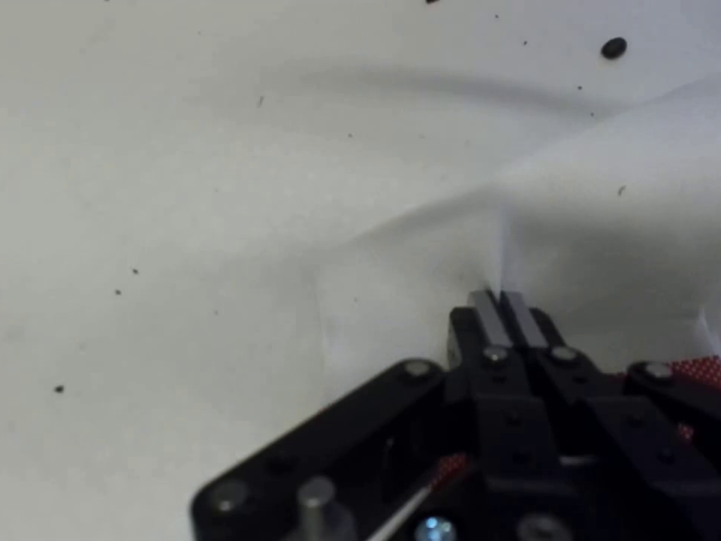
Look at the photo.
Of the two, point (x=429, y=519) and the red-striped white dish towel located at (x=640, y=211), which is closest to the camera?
point (x=429, y=519)

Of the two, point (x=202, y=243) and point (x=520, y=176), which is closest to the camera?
point (x=520, y=176)

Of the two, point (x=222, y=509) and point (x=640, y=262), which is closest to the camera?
point (x=222, y=509)

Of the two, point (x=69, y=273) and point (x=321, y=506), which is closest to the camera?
point (x=321, y=506)

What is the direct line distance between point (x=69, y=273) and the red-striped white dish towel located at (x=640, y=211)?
22.0 centimeters

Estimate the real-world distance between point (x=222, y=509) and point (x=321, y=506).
1.5 centimeters

